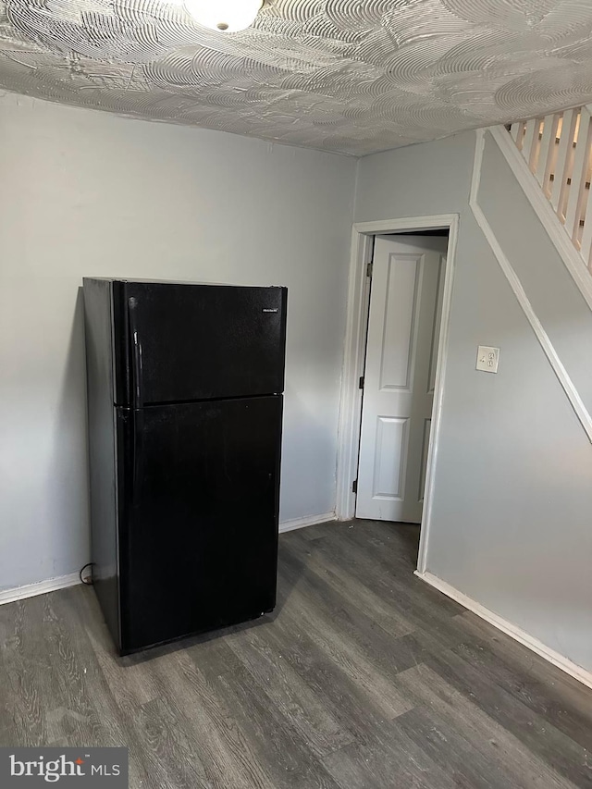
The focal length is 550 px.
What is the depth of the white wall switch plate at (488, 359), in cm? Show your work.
Opposite edges: (489, 346), (486, 372)
Actual size ~ 12.5 cm
Apparent size = sqrt((489 - 486)**2 + (372 - 346)**2) = 26 px
Depth = focal length * actual size / apparent size = 550 * 12.5 / 26 = 264.4 cm
